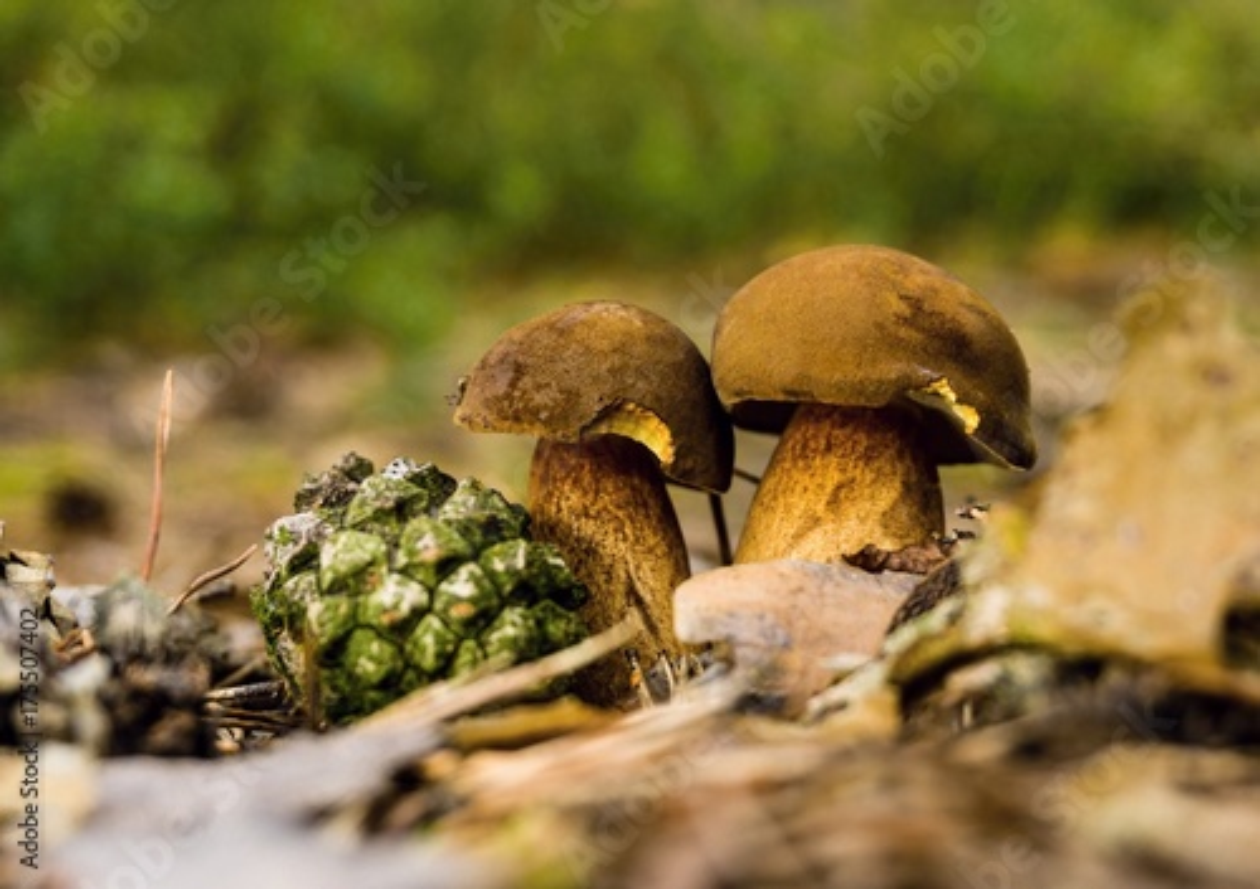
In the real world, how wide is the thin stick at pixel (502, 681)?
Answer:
3 millimetres
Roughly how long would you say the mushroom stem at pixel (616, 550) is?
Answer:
46 millimetres
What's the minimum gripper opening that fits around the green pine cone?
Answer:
47 millimetres
